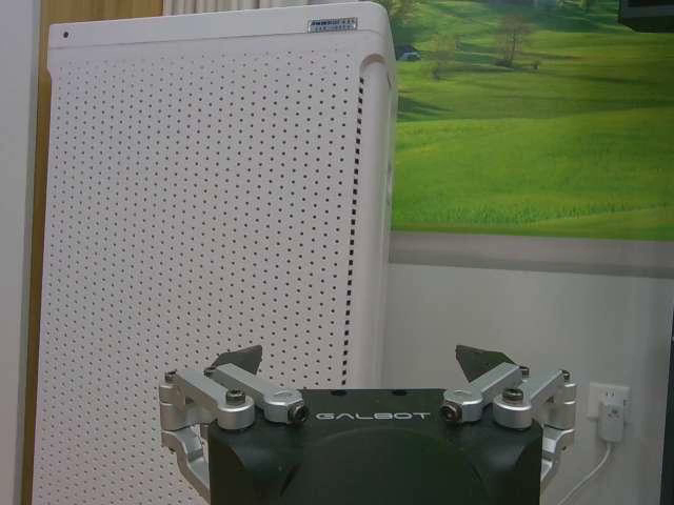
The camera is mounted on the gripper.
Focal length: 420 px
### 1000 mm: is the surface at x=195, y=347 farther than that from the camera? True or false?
False

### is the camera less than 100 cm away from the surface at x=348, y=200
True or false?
True

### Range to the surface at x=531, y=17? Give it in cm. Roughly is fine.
Estimated at 98 cm.

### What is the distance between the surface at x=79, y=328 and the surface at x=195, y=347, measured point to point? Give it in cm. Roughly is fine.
Roughly 21 cm.

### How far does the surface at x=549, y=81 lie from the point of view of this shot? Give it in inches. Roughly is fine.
Close to 38 in.

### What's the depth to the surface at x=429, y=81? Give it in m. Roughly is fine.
1.03 m, roughly.

